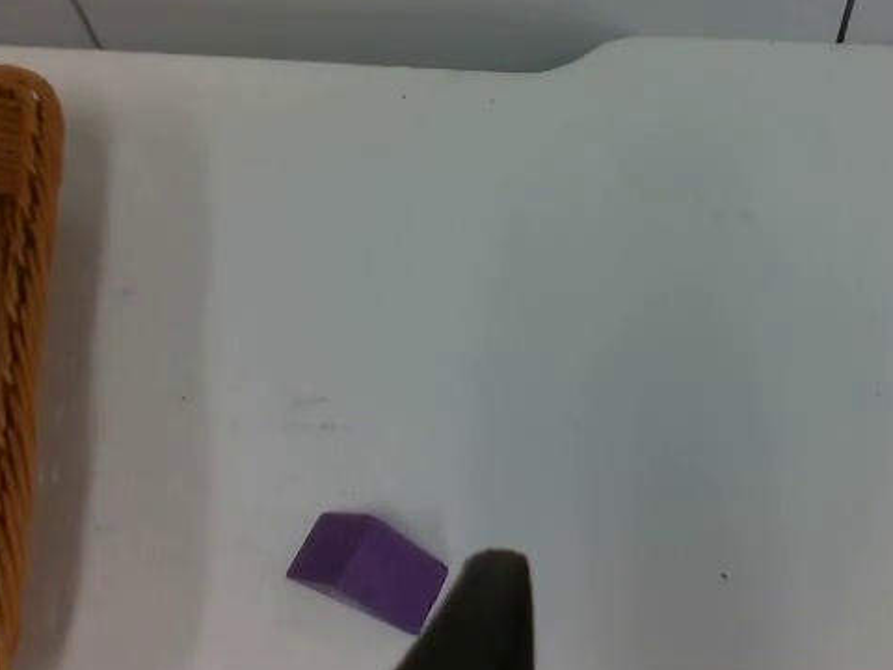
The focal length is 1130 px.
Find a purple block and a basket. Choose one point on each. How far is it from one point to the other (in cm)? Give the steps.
Purple block: pixel (354, 557), depth ≈ 41.8 cm
Basket: pixel (23, 107), depth ≈ 48.3 cm
Offset across the image ≈ 23.4 cm
Depth offset = 48.3 − 41.8 = 6.5 cm
Distance = √(offset across the image² + depth offset²) = √(23.4² + 6.5²) = 24.3 cm
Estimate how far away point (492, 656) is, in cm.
8.9
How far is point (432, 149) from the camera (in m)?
0.550
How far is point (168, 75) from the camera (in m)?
0.572
